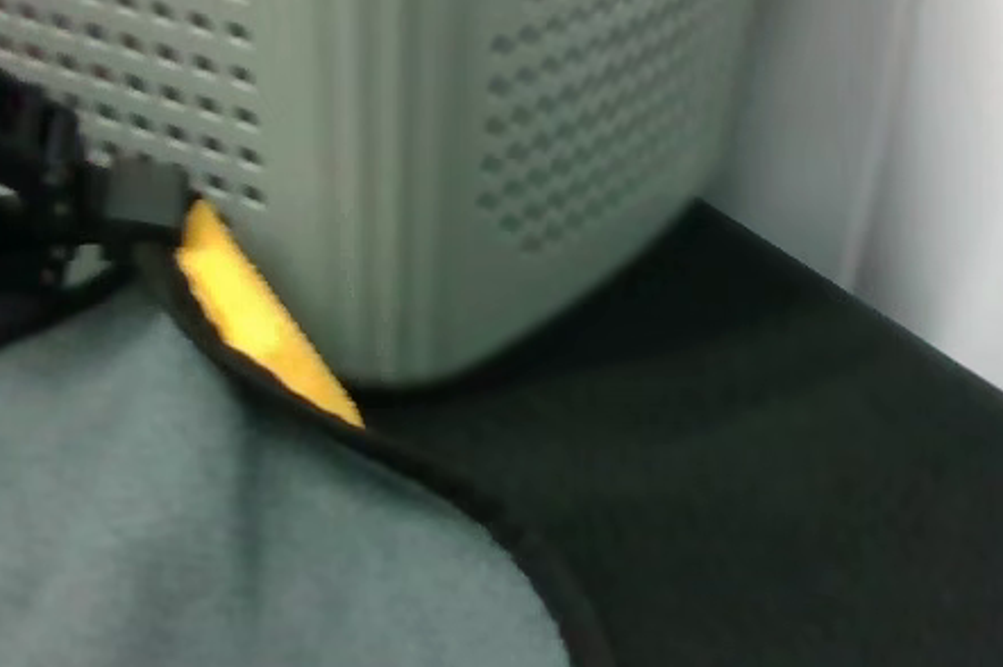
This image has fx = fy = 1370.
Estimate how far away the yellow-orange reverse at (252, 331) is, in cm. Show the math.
Actual size ≈ 1.7 cm
Edges: (230, 348), (285, 309)
Size in the image = √((285 - 230)² + (348 - 309)²) = 67 px
Distance = focal length · actual size / size in the image = 1370 · 1.7 / 67 = 34.8 cm
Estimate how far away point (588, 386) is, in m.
0.384
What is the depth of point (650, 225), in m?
0.433
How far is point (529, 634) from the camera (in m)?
0.297
